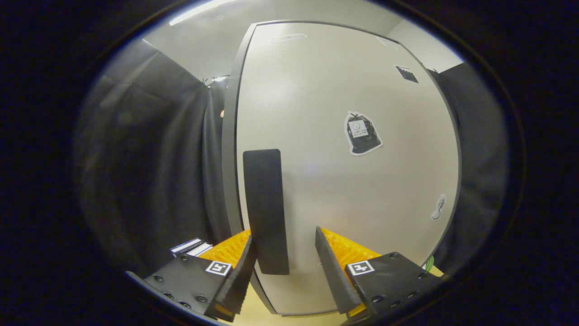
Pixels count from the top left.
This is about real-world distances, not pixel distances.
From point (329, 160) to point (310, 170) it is 2.2 centimetres.
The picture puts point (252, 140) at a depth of 13.7 centimetres.
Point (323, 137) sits 13.6 centimetres from the camera.
